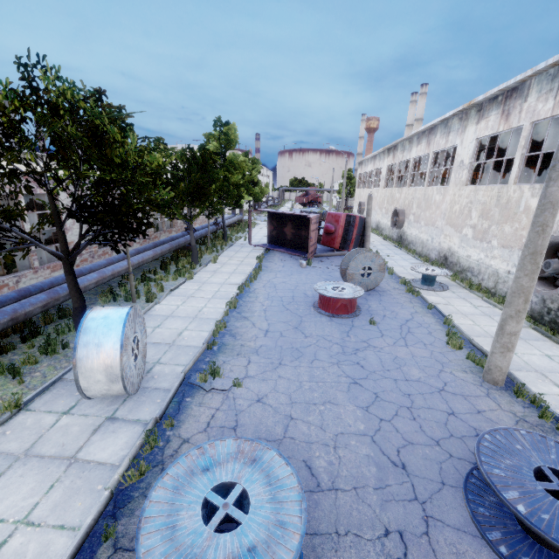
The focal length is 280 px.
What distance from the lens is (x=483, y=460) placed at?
14.3 feet

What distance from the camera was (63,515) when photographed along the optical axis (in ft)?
13.8

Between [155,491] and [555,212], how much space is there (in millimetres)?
9174

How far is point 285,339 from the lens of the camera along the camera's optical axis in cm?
942

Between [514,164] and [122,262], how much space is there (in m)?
19.0

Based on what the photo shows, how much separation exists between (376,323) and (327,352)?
3.12 m

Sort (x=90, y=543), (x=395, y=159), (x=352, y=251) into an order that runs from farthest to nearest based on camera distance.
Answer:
(x=395, y=159) > (x=352, y=251) > (x=90, y=543)

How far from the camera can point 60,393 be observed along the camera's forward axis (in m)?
6.64

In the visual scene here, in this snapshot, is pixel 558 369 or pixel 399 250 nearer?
pixel 558 369

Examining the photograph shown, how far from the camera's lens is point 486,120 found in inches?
604

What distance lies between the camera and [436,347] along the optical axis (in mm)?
9289

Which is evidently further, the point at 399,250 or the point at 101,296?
the point at 399,250

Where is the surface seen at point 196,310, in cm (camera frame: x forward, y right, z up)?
(1135, -339, -126)

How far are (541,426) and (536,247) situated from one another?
4001 millimetres

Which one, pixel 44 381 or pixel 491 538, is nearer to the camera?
pixel 491 538

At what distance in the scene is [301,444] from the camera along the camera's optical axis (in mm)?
5555

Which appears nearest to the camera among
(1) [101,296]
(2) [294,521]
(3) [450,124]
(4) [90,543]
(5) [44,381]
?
(2) [294,521]

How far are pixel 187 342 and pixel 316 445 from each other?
5.21 meters

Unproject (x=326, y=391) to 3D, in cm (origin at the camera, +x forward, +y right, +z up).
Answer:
(703, 118, -282)

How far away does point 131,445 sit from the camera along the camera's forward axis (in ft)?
17.7

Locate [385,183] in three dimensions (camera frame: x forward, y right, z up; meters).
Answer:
(33.97, 12.90, 11.62)

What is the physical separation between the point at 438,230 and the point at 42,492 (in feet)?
75.1

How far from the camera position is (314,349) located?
887 cm
